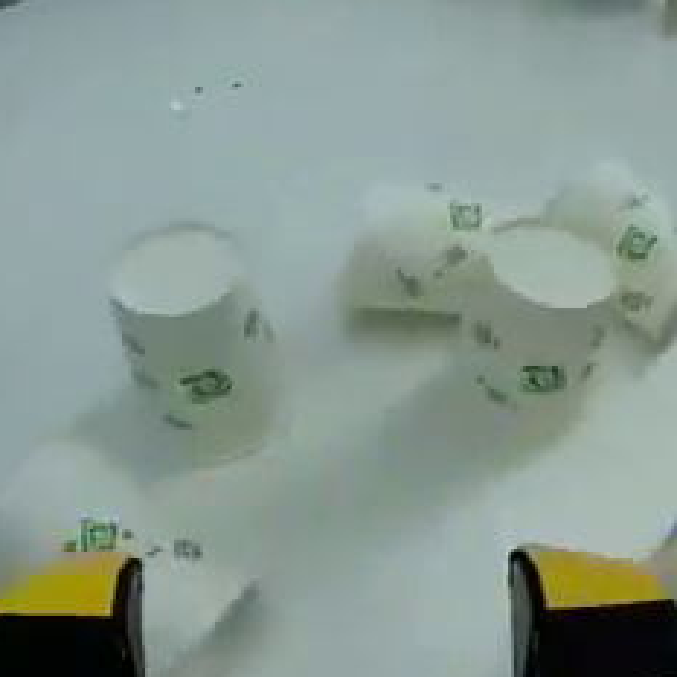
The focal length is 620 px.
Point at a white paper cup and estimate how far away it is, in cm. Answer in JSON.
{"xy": [544, 289], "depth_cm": 20.6}
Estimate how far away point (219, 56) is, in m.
0.583
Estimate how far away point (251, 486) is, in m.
0.245
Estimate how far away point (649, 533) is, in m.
0.214
